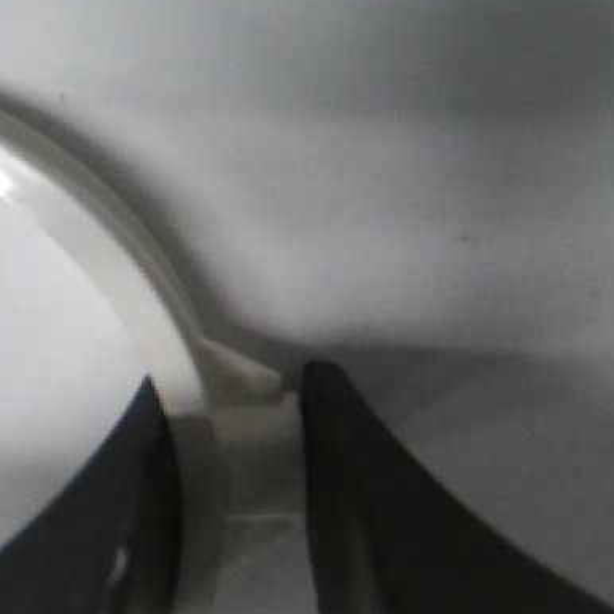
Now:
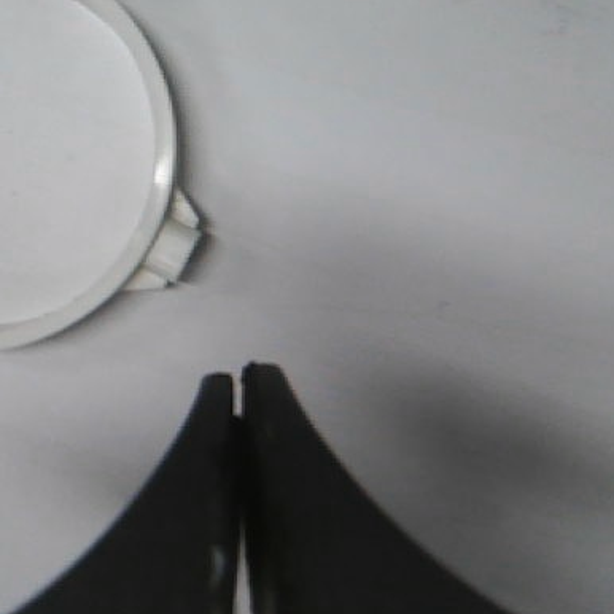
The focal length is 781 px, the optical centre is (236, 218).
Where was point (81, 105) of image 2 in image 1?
out of view
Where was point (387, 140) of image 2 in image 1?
out of view
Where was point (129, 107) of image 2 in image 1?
out of view
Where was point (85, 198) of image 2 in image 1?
out of view
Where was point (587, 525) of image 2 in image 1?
out of view
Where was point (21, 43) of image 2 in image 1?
out of view
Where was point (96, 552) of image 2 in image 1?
on the gripper
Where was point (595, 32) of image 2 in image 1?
out of view
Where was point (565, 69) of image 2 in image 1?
out of view
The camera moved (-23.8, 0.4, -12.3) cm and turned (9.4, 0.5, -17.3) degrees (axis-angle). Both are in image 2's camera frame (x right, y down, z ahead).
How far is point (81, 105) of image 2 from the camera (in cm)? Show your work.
Match in image 1: out of view, so can't triangulate
Depth by eye: about 24.2 cm
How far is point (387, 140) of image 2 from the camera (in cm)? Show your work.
Match in image 1: out of view, so can't triangulate
Depth by eye: about 24.2 cm
